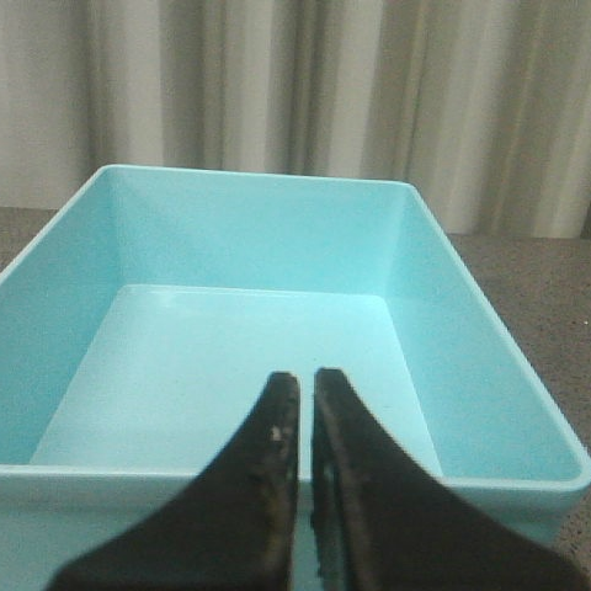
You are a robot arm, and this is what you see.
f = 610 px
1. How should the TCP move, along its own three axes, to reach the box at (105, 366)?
126 mm left, then 124 mm down, then 253 mm forward.
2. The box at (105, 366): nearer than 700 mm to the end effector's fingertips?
Yes.
